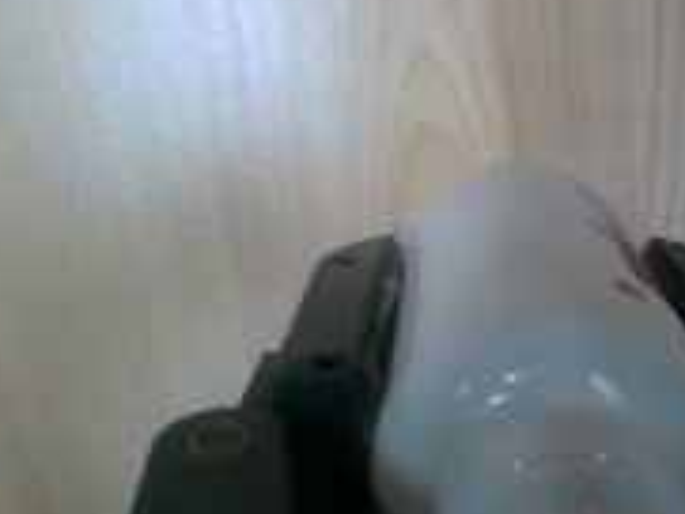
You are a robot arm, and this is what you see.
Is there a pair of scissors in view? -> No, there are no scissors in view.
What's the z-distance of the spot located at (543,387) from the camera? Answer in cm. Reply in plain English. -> The camera depth at the spot located at (543,387) is 7.0 centimeters.
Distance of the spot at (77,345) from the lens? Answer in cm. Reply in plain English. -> By my estimate, the spot at (77,345) is 19.9 centimeters from the camera.
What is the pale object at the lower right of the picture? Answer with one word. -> Bottle
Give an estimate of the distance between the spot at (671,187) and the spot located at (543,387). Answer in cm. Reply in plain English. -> The spot at (671,187) and the spot located at (543,387) sit about 11.1 centimeters from each other.
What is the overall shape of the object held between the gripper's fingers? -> Rounded, roughly cylindrical
